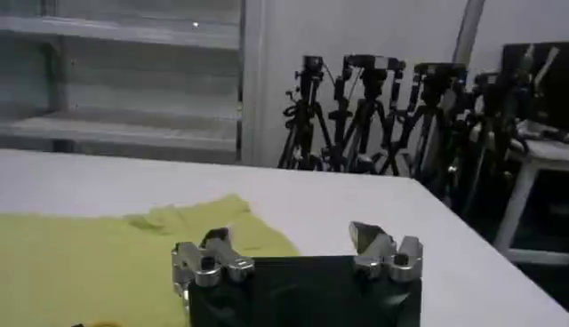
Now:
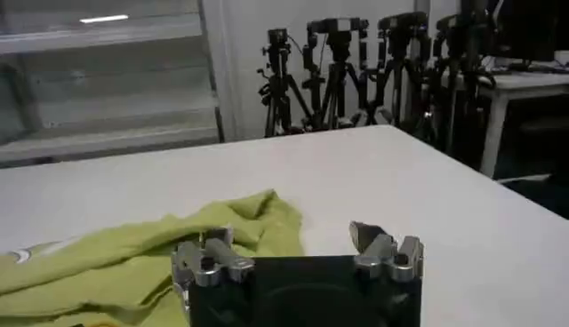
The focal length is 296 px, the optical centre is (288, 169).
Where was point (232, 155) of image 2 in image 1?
[245, 179]
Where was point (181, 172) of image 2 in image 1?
[190, 190]
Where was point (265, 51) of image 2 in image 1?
[298, 75]
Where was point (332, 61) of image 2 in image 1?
[362, 97]
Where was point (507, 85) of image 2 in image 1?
[539, 154]
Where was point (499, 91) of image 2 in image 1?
[530, 158]
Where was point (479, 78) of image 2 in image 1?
[511, 141]
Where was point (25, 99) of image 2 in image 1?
[56, 78]
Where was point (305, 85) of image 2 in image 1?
[331, 116]
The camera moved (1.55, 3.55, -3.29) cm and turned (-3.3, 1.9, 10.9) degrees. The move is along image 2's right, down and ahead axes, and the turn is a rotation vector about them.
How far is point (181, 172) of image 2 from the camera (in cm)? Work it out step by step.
Same point in image 1: (190, 190)
Lens distortion: small
With the camera's turn undone = (190, 190) rotated by (3.3, -1.9, -10.9) degrees = (184, 192)
Disparity in y = 192 - 172 = 20 px
Pixels from centre = 192 - 169 = 23 px
Depth = (focal length * move down - pixels from centre * move ahead) / disparity = (296 * 3.55 - 23 * (-3.29)) / 20 = (1050.8 - (-75.67)) / 20 = 1126.47 / 20 = 56.3 cm
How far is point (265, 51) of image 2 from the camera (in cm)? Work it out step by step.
Same point in image 1: (298, 75)
Lens distortion: small
With the camera's turn undone = (298, 75) rotated by (3.3, -1.9, -10.9) degrees = (268, 57)
Disparity in y = 57 - 51 = 6 px, too small to triangulate
Depth by eye ~ 122.3 cm
